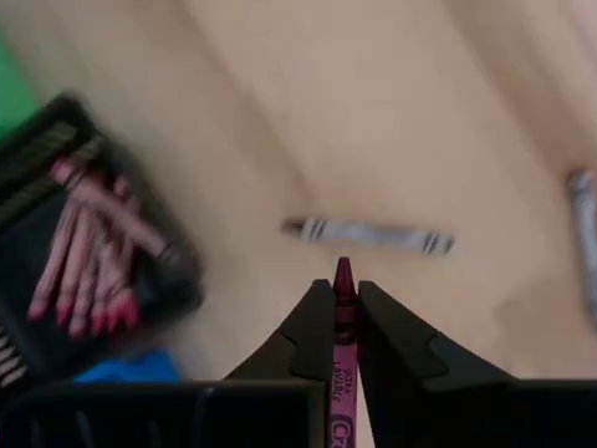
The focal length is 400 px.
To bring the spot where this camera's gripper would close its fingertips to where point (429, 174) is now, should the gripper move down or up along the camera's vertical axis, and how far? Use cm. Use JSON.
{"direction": "up", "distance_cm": 4.6}

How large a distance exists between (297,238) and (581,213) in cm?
15.1

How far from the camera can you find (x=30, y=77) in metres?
0.24

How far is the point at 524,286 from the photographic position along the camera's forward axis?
0.702 ft

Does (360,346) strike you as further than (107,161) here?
No

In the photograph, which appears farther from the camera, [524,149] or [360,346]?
[524,149]

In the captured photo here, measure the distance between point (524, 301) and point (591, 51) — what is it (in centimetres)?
13.4

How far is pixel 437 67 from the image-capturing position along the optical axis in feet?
0.69

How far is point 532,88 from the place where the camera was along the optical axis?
0.675 feet

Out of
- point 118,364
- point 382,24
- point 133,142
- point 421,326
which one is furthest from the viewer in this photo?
point 133,142

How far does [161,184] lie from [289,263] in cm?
8.6

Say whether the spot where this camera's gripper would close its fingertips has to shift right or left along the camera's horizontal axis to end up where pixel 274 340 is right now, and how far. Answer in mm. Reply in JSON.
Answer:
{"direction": "left", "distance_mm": 18}

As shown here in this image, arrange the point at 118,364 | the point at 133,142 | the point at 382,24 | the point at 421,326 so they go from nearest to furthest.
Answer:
1. the point at 421,326
2. the point at 118,364
3. the point at 382,24
4. the point at 133,142

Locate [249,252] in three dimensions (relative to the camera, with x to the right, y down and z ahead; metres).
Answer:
(-0.028, 0.016, 0.231)

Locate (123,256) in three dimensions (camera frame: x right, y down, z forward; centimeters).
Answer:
(-9.6, 1.8, 22.6)

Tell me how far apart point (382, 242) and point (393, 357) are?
0.499 feet

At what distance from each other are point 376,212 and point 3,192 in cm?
19.6

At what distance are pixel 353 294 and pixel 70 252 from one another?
196 millimetres

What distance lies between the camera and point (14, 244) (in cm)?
24.5

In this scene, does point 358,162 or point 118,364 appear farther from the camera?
point 358,162

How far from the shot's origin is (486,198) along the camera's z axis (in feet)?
0.70

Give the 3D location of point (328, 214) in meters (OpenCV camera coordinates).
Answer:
(0.017, -0.005, 0.224)

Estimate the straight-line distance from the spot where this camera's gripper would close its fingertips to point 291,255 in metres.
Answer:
0.12

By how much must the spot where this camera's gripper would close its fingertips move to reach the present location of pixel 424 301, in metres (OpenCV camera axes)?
(0.056, 0.024, 0.112)

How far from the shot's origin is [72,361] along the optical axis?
0.799ft

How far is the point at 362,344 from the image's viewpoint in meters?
0.09

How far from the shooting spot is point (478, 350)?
0.22 meters
